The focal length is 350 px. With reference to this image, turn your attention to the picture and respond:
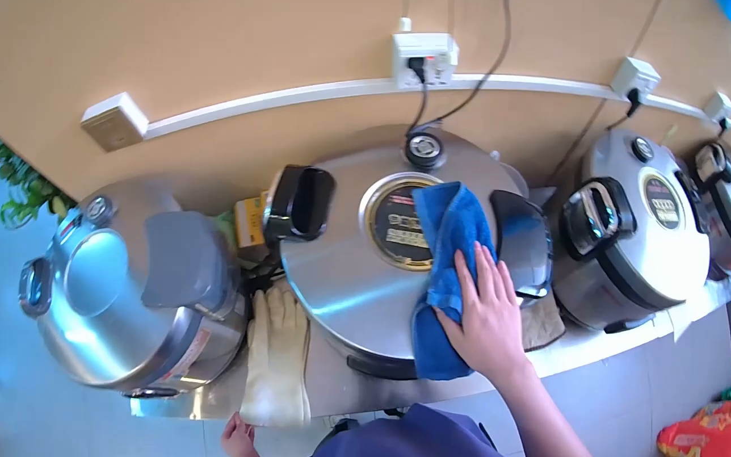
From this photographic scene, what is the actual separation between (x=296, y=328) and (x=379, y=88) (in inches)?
20.79

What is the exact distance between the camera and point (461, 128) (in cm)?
69.4

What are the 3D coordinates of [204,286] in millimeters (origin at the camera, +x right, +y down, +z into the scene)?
(-238, 84, 475)

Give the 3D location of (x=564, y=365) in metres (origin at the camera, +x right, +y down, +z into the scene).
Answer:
(0.783, 0.491, 1.109)

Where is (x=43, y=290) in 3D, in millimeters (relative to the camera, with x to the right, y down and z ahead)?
(-607, 102, 447)

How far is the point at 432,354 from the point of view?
42.4 cm

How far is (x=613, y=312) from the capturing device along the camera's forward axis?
0.687m

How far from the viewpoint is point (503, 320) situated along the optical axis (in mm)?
400

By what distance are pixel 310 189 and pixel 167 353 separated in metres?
0.351

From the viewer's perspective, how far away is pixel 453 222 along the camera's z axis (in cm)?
48.5

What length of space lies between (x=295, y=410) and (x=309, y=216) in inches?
16.94

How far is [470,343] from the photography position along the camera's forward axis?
397mm

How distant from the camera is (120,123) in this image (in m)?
0.422

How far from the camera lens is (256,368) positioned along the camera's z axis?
69.1 centimetres

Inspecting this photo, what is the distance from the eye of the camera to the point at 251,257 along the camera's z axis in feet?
2.564
